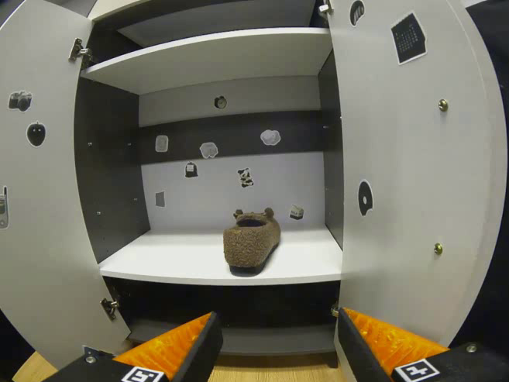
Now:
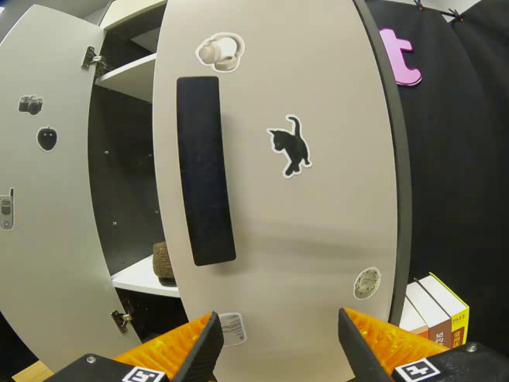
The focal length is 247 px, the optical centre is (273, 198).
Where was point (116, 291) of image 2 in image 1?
[104, 279]
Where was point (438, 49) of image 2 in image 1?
hidden
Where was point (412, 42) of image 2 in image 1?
hidden
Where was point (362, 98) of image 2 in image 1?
moved
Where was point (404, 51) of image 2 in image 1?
hidden
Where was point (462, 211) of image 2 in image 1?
hidden
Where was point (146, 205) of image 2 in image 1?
[127, 194]
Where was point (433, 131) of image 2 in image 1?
hidden
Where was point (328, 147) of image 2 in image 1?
moved
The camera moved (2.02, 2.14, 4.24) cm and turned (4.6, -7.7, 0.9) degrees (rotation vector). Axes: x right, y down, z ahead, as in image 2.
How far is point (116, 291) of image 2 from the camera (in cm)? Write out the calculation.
Match in image 1: (104, 279)
Lens distortion: too large to triangulate
Depth by eye ≈ 41.5 cm
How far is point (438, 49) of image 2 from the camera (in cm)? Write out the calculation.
Match in image 1: hidden, so can't triangulate
Depth by eye ≈ 69.1 cm
